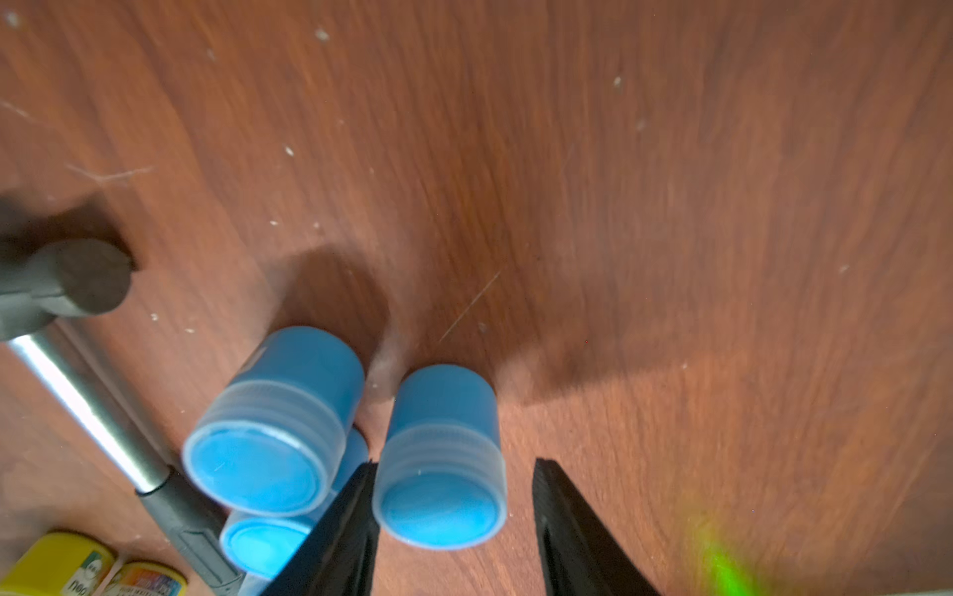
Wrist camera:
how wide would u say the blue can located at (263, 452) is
0.031 m.
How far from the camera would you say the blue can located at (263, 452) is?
0.074 m.
